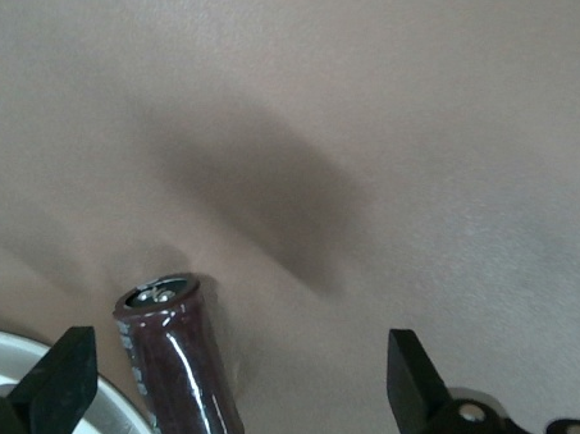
In this image, how far are the gripper's fingertips from the electrolytic capacitor? Answer: 2.5 cm
